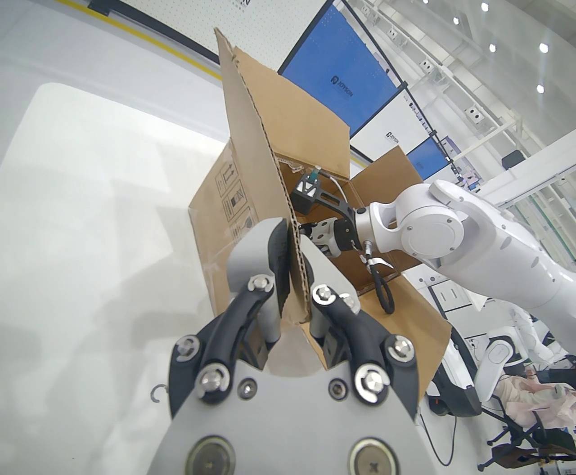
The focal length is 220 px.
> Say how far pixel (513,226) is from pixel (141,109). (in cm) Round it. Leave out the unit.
167
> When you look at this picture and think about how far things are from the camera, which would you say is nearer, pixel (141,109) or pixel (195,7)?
pixel (141,109)
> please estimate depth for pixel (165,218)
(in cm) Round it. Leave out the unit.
33
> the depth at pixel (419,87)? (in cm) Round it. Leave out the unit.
487
